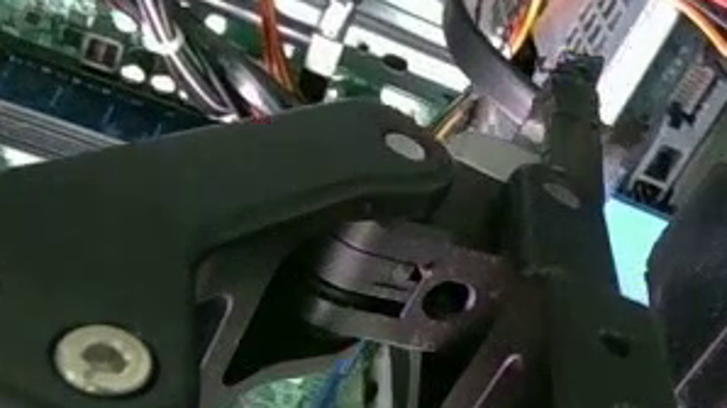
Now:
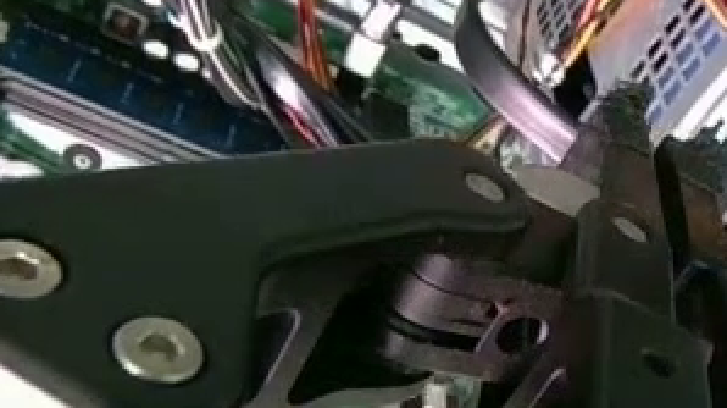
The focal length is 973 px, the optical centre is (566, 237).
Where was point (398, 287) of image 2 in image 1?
moved
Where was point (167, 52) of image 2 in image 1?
[144, 76]
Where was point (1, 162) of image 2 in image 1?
out of view
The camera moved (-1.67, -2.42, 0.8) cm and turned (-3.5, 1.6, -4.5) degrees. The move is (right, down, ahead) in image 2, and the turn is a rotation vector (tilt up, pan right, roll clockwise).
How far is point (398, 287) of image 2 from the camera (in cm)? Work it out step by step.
Same point in image 1: it moved, so can't triangulate
Estimated depth ~ 10.7 cm
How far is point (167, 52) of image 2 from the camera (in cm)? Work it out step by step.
Same point in image 1: (144, 76)
Lens distortion: small
With the camera's turn undone = (144, 76) rotated by (3.5, -1.6, 4.5) degrees = (122, -23)
Parallax in y = -23 - 52 = -75 px
Pixels from centre = -23 - 237 = -260 px
Depth = (focal length * move down - pixels from centre * move ahead) / parallax = (973 * (-2.42) - (-260) * 0.8) / (-75) = (-2354.66 - (-208)) / (-75) = -2146.66 / (-75) = 28.6 cm
